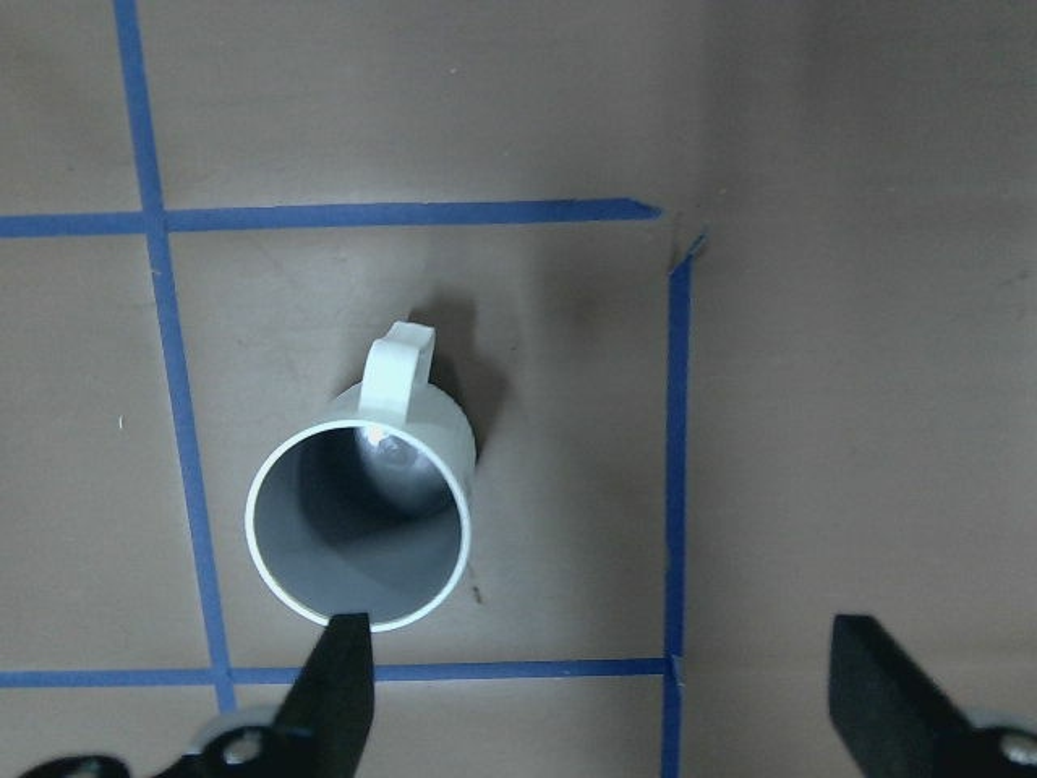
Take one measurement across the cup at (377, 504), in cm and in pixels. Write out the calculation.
Actual size: about 10.9 cm
Edges: (287, 603), (462, 412)
Size in pixels = sqrt((462 - 287)^2 + (603 - 412)^2) = 259 px
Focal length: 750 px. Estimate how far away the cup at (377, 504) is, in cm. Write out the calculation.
Distance from the camera = focal length * actual size / size in pixels = 750 * 10.9 / 259 = 31.6 cm
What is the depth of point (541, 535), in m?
0.362
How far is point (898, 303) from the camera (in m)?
0.337
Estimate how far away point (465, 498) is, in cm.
27.8
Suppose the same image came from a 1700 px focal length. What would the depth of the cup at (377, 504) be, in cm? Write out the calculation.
Distance from the camera = focal length * actual size / size in pixels = 1700 * 10.9 / 259 = 71.5 cm
